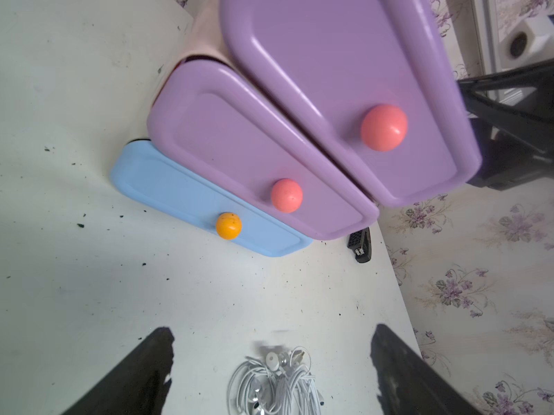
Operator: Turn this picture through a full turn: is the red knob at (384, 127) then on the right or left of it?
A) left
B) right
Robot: B
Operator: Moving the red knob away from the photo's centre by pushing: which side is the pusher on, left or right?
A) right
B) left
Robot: B
